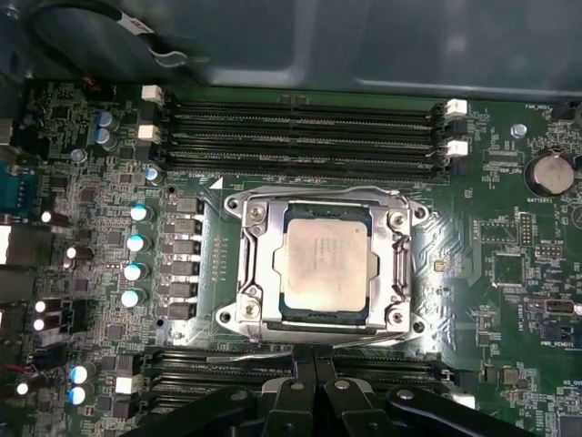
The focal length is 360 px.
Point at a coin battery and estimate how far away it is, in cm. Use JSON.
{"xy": [552, 172], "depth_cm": 17.9}
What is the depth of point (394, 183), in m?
0.183
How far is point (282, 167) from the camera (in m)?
0.183
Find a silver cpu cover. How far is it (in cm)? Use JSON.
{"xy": [253, 259], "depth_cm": 17.5}
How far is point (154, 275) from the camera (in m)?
0.178
